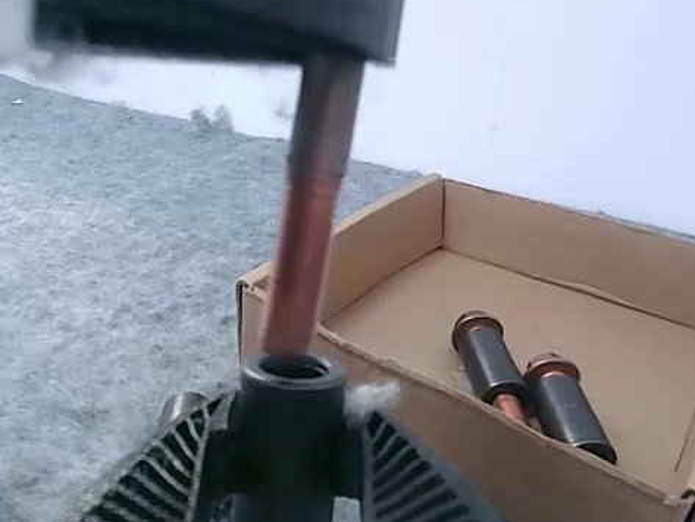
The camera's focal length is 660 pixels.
1. Estimate the camera's range to the box at (537, 494). Report lengths in inches. Leave out the unit.
7.2
2. Quick sanity check: the upright black sleeve at (282, 472) more than 2 in out from the camera? Yes or no?
yes
3. what depth is the spot at (100, 237) at
Report lengths in inches. Leave out the unit.
13.6
4. Could you check if the spot at (363, 416) is closer to the camera than 9 in? Yes or no?
yes
5. Hey, which is nearer the camera, the spot at (22, 200) or the spot at (340, 99)?
spot at (340, 99)
6. camera-to-spot at (566, 325) minus camera-to-spot at (83, 428), in inches? Leave out the unit.
2.8
7. Less than 26 in from the camera: is that where the spot at (103, 328) is? Yes or no?
yes
